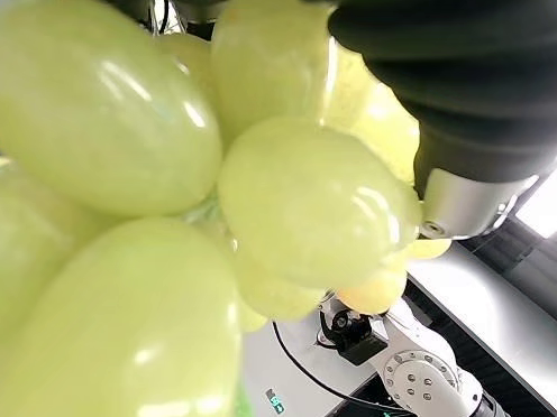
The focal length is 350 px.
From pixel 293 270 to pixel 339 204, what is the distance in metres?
0.016

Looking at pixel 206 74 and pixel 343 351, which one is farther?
pixel 343 351

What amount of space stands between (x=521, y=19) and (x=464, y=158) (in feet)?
0.090

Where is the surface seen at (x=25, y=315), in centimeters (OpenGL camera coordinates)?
(-4.2, -1.8, -5.6)

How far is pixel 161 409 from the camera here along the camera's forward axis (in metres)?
0.049

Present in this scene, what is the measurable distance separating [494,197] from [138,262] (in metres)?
0.072

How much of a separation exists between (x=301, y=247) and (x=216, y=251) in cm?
1.6

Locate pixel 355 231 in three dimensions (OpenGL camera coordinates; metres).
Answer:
(0.014, -0.004, -0.065)

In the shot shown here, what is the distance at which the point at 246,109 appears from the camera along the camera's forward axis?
7.3 cm

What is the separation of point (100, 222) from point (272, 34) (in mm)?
46

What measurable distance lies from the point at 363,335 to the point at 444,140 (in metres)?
0.254

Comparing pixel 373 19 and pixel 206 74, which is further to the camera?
pixel 206 74

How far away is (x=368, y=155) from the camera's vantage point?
6.8 centimetres

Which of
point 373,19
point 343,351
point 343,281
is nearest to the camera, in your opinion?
point 373,19

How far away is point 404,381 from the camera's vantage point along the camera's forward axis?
0.304 meters

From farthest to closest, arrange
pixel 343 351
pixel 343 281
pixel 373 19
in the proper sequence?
1. pixel 343 351
2. pixel 343 281
3. pixel 373 19

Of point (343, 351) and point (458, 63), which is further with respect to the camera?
point (343, 351)

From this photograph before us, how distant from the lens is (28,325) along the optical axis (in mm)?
54

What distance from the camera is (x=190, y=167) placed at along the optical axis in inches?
2.42

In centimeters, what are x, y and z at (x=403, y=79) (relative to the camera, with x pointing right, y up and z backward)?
(2.0, 2.1, -5.8)

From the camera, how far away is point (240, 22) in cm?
6.4

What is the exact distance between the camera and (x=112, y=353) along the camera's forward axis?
4.9 centimetres

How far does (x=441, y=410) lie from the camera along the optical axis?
294 millimetres
